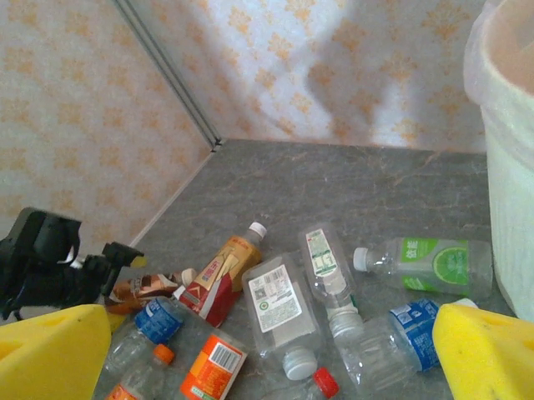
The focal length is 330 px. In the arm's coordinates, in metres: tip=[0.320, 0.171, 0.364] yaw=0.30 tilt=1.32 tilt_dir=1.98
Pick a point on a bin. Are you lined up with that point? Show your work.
Bin: at (509, 167)
Going straight down, the gripper lands: below the picture
Offset right in the picture ≈ 0.134 m
Offset up in the picture ≈ 0.133 m
Picture right, in the arm's axes = (cos(yaw), sin(yaw)) = (cos(0.30), sin(0.30)) = (0.955, 0.296)
Picture up, in the arm's axes = (-sin(yaw), cos(yaw)) = (-0.296, 0.955)
Move = offset right · picture right + offset up · picture up = 0.134 · (0.955, 0.296) + 0.133 · (-0.296, 0.955) = (0.089, 0.167) m
Goal = tip + move = (0.320, 0.171) + (0.089, 0.167) = (0.409, 0.338) m
Length of the move = √(0.089² + 0.167²) = 0.189 m
Lined up (within 0.02 m)? 0.189 ≥ 0.02, so no
